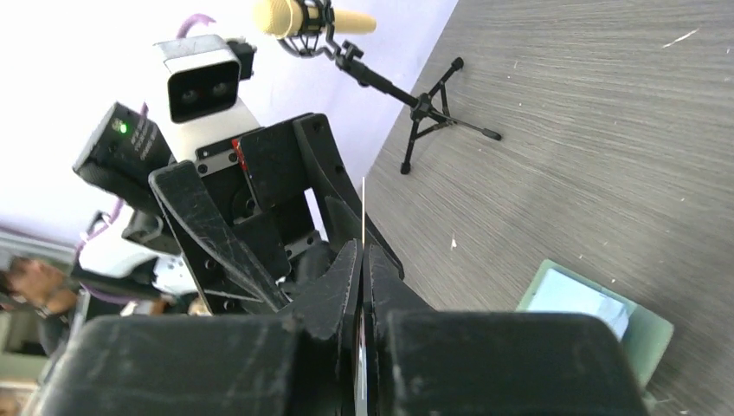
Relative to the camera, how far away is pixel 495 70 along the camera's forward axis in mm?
512

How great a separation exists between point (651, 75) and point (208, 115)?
0.366 meters

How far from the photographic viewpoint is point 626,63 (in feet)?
1.147

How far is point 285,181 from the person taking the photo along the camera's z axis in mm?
248

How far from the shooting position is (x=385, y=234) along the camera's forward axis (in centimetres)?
62.1

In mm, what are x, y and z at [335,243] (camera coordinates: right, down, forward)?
(-23, 24, 258)

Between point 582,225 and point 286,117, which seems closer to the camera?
point 582,225

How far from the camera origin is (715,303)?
0.794 feet

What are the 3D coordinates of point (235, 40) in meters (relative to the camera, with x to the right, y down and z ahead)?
(-0.079, -0.100, 0.220)

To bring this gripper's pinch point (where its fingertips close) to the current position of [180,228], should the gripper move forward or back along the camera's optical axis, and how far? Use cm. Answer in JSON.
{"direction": "forward", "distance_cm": 5.4}

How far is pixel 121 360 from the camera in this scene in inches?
1.24

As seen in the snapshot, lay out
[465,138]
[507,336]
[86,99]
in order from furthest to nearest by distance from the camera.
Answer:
[86,99], [465,138], [507,336]

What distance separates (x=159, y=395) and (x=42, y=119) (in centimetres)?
76.7

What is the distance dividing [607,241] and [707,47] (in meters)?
0.171

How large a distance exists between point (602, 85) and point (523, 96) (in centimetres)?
9.8

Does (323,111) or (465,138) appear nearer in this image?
(465,138)

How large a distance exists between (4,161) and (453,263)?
0.719 meters

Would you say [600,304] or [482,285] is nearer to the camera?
[600,304]

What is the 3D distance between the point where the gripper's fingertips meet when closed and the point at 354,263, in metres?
0.033

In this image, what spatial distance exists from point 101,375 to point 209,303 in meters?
0.210

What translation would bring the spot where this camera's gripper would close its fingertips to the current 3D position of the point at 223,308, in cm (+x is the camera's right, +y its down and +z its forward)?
(-8.6, 4.4, 7.9)

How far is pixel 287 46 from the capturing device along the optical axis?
496 millimetres

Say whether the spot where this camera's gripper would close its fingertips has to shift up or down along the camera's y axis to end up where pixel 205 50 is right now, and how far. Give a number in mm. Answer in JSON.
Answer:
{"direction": "up", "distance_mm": 103}

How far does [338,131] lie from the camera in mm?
762

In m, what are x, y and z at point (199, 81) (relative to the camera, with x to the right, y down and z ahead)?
(-0.093, -0.070, 0.203)

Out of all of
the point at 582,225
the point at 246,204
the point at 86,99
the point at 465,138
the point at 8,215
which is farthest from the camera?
the point at 8,215

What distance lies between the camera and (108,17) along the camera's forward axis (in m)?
0.558
